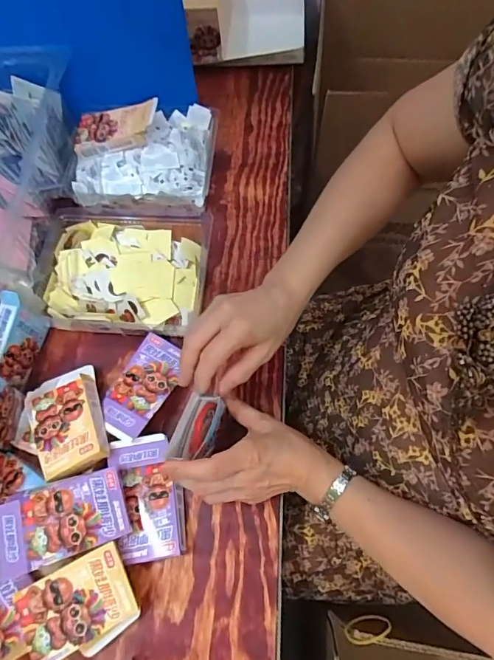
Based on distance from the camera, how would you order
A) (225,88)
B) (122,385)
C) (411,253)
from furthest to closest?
1. (225,88)
2. (122,385)
3. (411,253)

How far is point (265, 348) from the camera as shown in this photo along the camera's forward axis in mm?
412

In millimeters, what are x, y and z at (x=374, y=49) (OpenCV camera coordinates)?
(279, -613, 938)

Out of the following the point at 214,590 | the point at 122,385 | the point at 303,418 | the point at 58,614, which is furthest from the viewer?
the point at 303,418

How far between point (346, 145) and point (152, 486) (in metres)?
0.62

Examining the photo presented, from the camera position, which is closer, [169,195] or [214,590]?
[214,590]

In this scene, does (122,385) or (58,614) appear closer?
(58,614)

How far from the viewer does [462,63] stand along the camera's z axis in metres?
0.30

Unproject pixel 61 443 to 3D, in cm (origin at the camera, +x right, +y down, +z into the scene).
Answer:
(-19.3, 11.8, 44.8)

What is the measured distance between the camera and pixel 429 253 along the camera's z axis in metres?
0.28

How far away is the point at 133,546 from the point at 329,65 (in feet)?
3.20

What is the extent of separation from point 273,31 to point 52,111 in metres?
0.50

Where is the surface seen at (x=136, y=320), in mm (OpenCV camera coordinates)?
(-134, -12, 519)

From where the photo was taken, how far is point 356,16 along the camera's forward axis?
2.795 feet

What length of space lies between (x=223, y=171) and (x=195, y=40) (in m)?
0.26

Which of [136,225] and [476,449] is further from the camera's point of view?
[136,225]

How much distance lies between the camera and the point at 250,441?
1.315 ft

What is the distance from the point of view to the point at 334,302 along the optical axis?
0.58 metres

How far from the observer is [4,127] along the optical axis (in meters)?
0.56

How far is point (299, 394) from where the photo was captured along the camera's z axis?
55.1cm

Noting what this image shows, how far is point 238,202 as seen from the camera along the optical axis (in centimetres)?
62.9

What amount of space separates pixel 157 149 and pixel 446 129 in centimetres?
37.8
